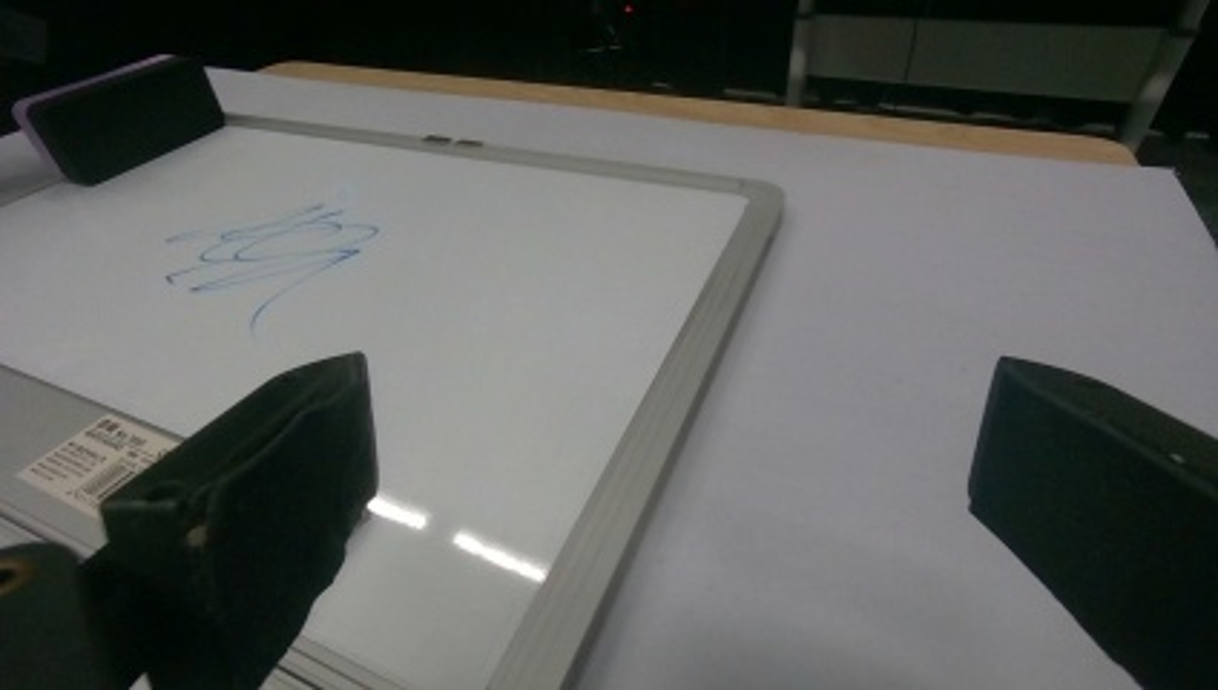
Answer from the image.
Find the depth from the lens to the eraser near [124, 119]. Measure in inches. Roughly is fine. 16 inches from the camera.
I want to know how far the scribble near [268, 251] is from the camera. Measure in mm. 315 millimetres or so.
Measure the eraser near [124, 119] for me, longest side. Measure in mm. Probably 110 millimetres.
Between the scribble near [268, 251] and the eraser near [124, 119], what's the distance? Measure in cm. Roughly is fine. approx 19 centimetres
